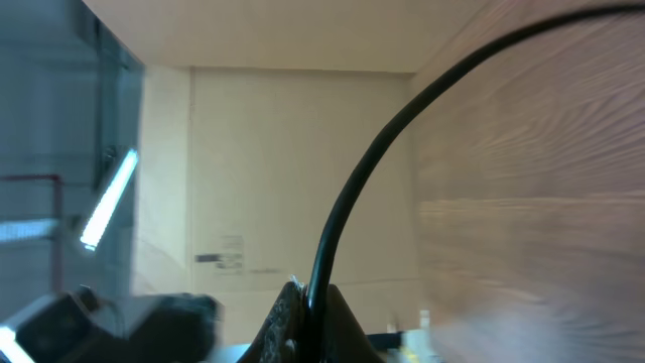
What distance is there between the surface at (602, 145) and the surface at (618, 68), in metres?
0.094
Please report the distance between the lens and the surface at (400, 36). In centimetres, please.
74.3
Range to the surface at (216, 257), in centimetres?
90.7
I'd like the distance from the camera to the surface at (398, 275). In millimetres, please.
975
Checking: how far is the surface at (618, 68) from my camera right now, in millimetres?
393
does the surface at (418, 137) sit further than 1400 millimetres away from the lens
no
